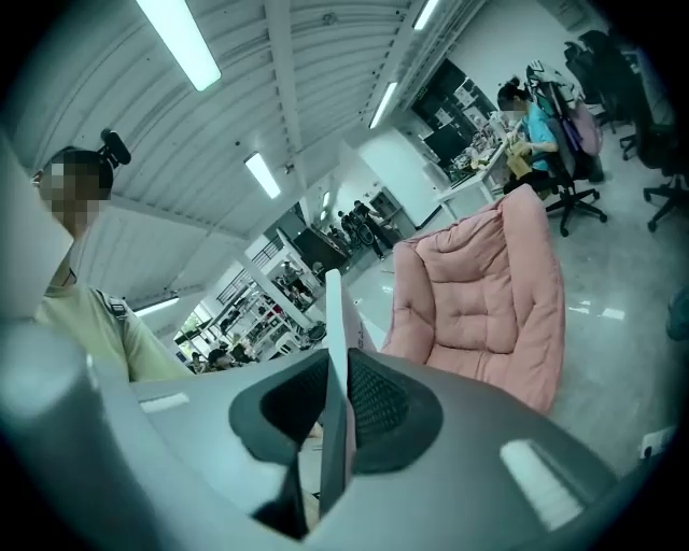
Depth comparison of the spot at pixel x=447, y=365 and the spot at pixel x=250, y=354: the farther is the spot at pixel x=250, y=354.
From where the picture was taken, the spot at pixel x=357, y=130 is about 3.23 m away.
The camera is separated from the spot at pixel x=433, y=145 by 1.32 m.
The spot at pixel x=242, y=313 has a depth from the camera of 3.76 m.
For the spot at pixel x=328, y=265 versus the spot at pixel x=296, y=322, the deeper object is the spot at pixel x=328, y=265.
